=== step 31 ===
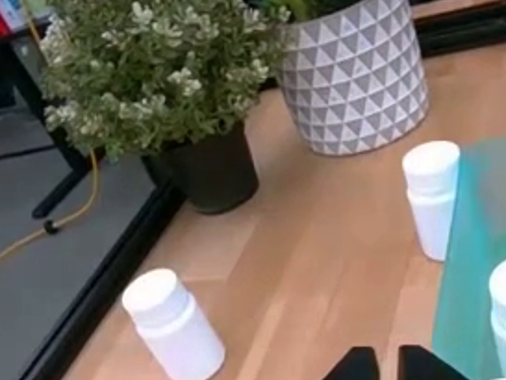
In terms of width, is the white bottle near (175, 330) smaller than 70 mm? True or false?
true
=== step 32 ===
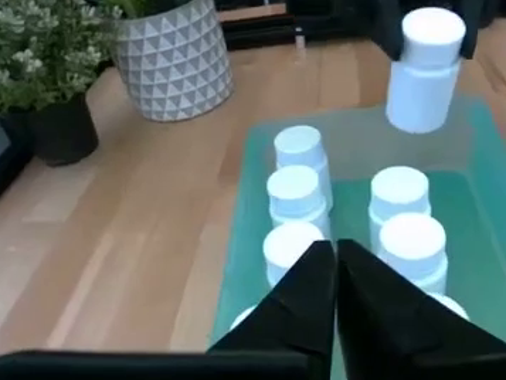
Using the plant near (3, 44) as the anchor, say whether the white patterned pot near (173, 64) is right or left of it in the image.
right
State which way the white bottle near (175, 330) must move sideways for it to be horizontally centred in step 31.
right
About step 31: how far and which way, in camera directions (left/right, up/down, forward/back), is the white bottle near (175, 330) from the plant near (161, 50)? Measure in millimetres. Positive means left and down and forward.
-23, 192, -57
